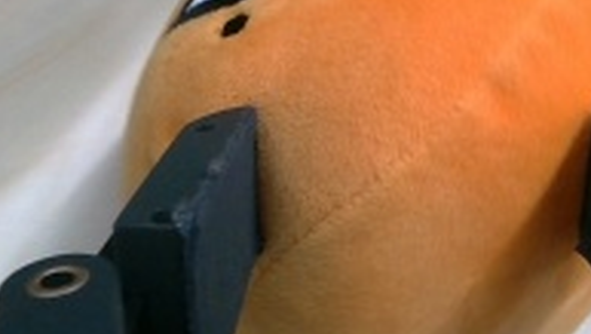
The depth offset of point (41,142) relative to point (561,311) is 0.081 meters.
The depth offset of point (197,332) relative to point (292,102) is -0.021 meters.
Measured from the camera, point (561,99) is 0.095 meters away.
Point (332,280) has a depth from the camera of 0.096 meters.
